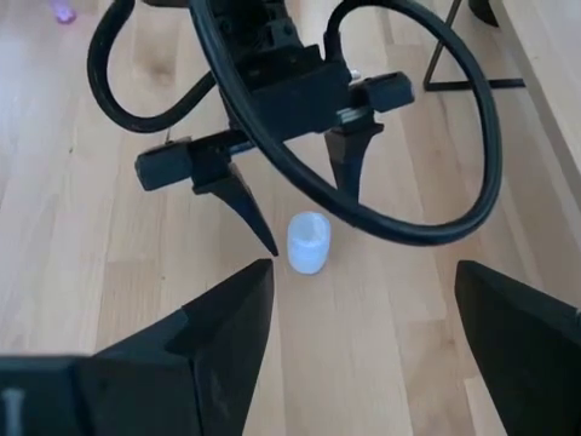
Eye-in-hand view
Pick the nearer of the spot at pixel <212, 403> and the spot at pixel <443, 218>. Tell me briefly. Answer: The spot at pixel <212, 403>, by the look of it.
From the camera's point of view, is the spot at pixel <36, 189> more than 710 mm away? Answer: no
Say the depth of the spot at pixel <276, 356>. A rough figure will do. Tell me briefly. Answer: Around 308 mm.
